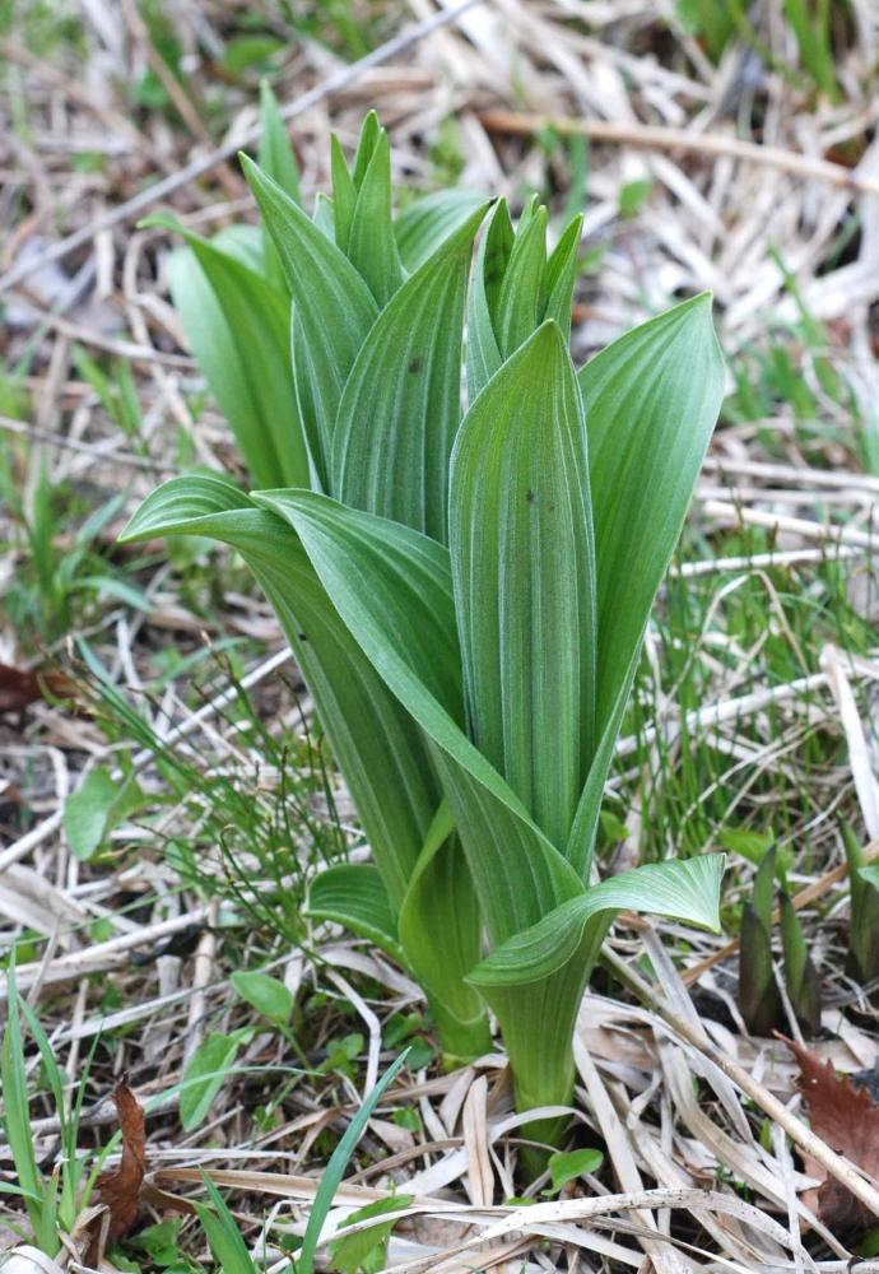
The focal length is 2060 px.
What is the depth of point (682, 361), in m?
0.57
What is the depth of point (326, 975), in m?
0.72
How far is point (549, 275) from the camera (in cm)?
54.7
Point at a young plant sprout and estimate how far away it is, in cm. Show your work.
Pixel: (452, 567)
Opposite edges: (368, 116), (552, 1133)
Size in the image = √((552 − 368)² + (1133 − 116)²) = 1034 px
Real size ≈ 28.7 cm
Depth = focal length × real size / size in the image = 2060 × 28.7 / 1034 = 57.2 cm
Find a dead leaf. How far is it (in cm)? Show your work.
Pixel: (126, 1182)
Opposite edges: (96, 1266), (128, 1086)
Size in the image = √((128 − 96)² + (1266 − 1086)²) = 183 px
Real size ≈ 5.6 cm
Depth = focal length × real size / size in the image = 2060 × 5.6 / 183 = 63.0 cm
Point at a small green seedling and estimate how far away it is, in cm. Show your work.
Pixel: (761, 961)
Opposite edges: (766, 851), (784, 1027)
Size in the image = √((784 − 766)² + (1027 − 851)²) = 177 px
Real size ≈ 5.7 cm
Depth = focal length × real size / size in the image = 2060 × 5.7 / 177 = 66.3 cm
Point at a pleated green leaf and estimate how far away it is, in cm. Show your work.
Pixel: (638, 498)
Opposite edges: (582, 875), (679, 305)
Size in the image = √((679 − 582)² + (875 − 305)²) = 578 px
Real size ≈ 16.1 cm
Depth = focal length × real size / size in the image = 2060 × 16.1 / 578 = 57.4 cm
